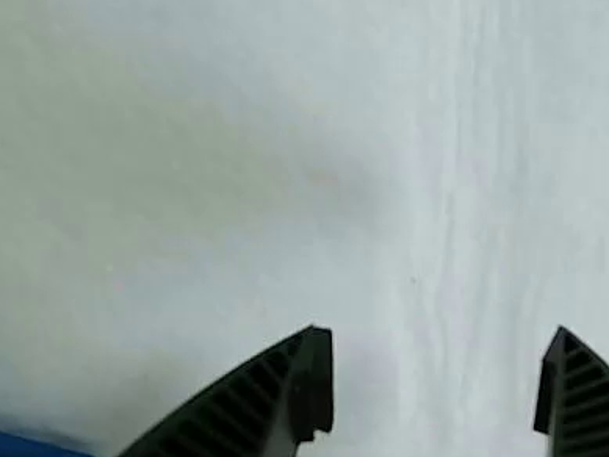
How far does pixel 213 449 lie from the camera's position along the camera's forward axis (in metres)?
0.10

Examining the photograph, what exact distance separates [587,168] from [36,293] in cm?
14.6

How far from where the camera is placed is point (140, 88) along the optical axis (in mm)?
182

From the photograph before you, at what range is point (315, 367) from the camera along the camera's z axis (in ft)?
0.40

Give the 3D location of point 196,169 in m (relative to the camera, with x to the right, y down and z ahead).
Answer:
(-0.027, -0.015, 0.182)

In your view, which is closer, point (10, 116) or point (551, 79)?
point (551, 79)

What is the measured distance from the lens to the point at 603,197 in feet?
0.54

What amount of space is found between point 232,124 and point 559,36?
0.08 metres

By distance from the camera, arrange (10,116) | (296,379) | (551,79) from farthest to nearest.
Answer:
(10,116), (551,79), (296,379)

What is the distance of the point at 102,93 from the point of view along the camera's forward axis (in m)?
0.18

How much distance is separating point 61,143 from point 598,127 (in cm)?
13.3

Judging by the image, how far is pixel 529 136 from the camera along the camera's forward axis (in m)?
0.17

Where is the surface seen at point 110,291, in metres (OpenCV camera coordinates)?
(-0.051, 0.017, 0.192)

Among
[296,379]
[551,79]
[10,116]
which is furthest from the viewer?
[10,116]

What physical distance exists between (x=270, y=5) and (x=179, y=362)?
0.10 m

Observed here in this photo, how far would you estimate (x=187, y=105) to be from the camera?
7.10 inches

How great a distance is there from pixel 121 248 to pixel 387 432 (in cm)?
8.5

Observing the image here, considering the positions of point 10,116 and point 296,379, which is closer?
point 296,379

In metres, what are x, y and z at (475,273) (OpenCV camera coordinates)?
(0.042, 0.011, 0.173)

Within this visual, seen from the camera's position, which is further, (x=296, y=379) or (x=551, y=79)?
(x=551, y=79)

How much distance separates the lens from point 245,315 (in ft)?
0.61

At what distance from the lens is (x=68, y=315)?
0.641ft

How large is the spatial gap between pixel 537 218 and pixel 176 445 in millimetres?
106
